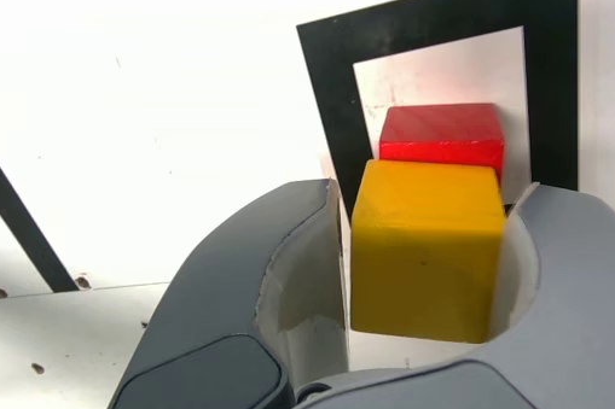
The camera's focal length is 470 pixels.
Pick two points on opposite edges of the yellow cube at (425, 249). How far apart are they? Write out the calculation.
Real span ≈ 5.1 cm
Edges: (418, 336), (432, 164)
Apparent span = √((432 − 418)² + (336 − 164)²) = 173 px
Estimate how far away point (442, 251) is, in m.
0.118
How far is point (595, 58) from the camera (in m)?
0.165
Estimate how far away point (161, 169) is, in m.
0.221
